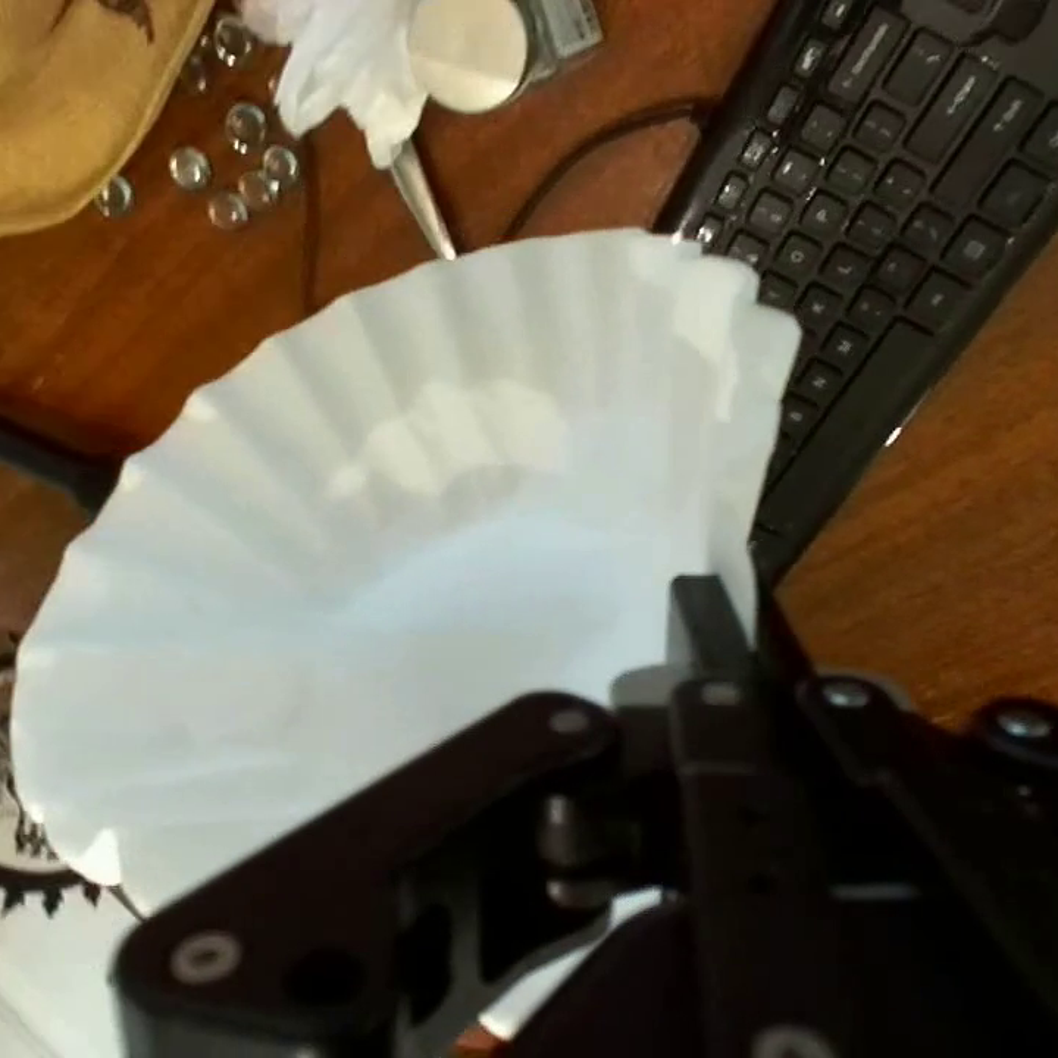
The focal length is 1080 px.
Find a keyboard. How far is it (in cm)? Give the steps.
Pixel: (926, 119)
Endpoints: (733, 82), (1004, 294)
Size in pixels = √((1004 - 733)² + (294 - 82)²) = 344 px
True size ≈ 13.8 cm
Distance = focal length · true size / size in pixels = 1080 · 13.8 / 344 = 43.3 cm
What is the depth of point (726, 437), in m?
0.173
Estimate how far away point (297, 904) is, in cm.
9.1
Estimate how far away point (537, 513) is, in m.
0.196
